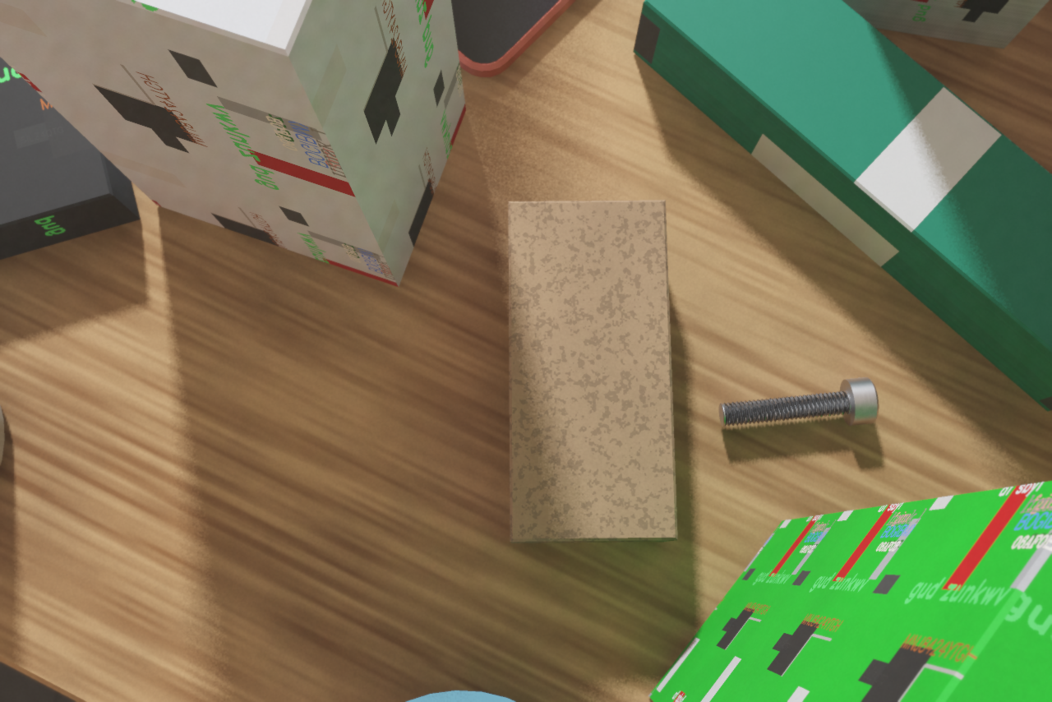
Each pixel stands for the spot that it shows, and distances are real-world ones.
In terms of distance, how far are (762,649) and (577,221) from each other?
141mm

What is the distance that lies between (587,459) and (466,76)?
14.9 cm

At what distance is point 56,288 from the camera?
1.175ft

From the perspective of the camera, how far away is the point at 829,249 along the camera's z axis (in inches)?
14.18

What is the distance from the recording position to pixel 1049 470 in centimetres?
34.6

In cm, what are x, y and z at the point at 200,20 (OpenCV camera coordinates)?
(-6.0, -6.1, 19.3)

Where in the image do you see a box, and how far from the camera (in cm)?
(590, 373), 31.7 cm

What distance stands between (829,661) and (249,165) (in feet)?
0.60

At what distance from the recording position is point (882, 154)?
1.080 feet

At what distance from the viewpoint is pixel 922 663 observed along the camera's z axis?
160 mm

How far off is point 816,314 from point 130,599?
0.24 m

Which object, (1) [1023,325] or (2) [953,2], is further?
(2) [953,2]

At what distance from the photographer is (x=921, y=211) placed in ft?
1.07

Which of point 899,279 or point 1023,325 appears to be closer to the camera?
point 1023,325

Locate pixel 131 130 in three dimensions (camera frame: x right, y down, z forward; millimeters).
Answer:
(-105, -59, 280)

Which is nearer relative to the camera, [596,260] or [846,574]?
[846,574]

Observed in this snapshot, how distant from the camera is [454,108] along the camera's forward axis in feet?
1.15

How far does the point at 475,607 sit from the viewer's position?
1.107 ft
